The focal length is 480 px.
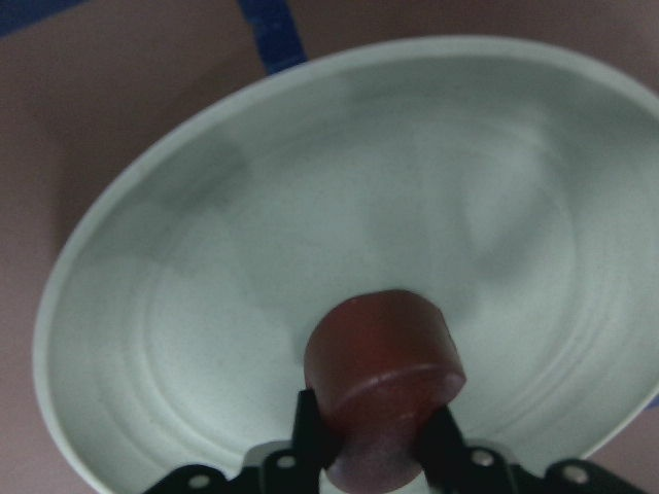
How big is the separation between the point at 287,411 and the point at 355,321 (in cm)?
5.5

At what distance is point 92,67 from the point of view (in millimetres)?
103

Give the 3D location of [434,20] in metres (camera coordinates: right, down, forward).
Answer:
(0.023, -0.052, 0.109)

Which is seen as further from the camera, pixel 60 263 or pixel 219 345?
pixel 219 345

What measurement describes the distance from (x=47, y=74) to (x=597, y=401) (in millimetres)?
203

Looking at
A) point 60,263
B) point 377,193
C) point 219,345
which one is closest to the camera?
point 60,263

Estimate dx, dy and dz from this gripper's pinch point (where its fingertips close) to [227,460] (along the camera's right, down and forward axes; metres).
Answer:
(-0.052, 0.022, 0.018)

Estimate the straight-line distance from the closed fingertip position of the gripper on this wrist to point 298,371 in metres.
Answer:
0.029

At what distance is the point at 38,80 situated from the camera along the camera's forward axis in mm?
102

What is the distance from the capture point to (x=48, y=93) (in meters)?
0.104

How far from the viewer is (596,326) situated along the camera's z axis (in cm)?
16.9

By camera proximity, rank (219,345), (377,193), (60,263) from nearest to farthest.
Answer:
(60,263)
(377,193)
(219,345)

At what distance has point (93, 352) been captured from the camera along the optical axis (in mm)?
129

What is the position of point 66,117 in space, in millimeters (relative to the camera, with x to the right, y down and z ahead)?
(-61, -29, 108)

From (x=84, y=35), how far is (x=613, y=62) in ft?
0.415

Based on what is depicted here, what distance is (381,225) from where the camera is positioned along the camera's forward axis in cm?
13.6

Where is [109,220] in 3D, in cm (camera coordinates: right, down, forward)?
(-4.7, -0.5, 9.9)

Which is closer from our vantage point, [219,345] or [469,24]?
[469,24]

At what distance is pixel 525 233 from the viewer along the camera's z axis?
14.7 cm

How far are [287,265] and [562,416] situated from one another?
131 mm

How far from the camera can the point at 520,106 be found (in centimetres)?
11.2

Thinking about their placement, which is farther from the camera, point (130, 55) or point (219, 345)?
point (219, 345)

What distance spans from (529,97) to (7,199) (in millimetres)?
127

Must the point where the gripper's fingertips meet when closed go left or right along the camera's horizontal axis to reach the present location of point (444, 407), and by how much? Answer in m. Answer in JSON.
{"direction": "right", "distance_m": 0.021}

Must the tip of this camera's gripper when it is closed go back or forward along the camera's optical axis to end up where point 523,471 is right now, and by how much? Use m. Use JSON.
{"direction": "back", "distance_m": 0.046}

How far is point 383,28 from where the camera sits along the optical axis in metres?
0.108

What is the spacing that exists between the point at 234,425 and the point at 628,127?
15.4cm
